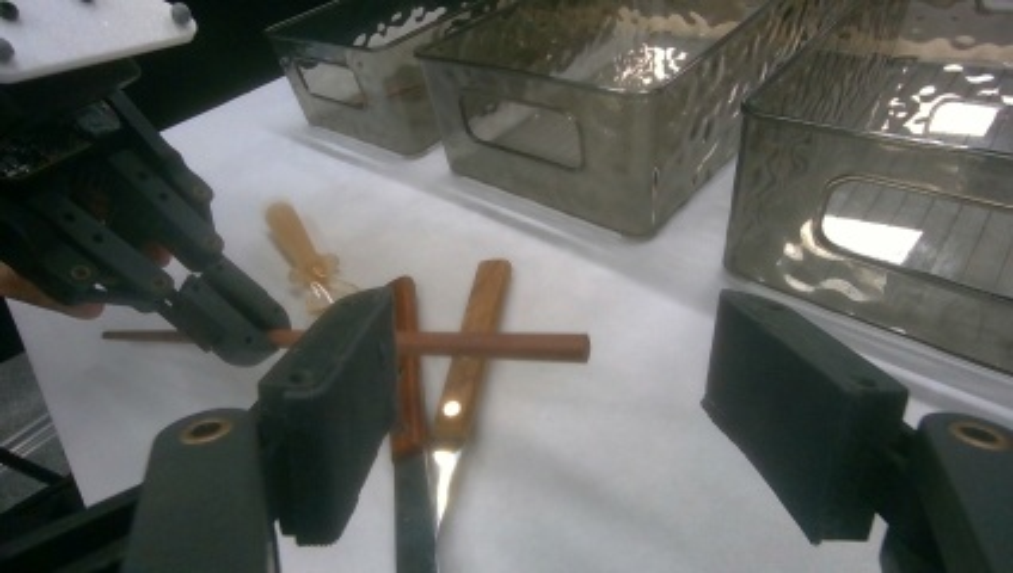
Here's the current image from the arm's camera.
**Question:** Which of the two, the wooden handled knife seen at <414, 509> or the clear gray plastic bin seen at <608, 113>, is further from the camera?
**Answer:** clear gray plastic bin

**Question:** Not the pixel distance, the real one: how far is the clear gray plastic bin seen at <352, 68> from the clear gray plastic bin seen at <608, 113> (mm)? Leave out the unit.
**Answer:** 200

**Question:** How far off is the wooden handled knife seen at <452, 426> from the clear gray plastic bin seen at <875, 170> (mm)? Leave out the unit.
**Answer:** 162

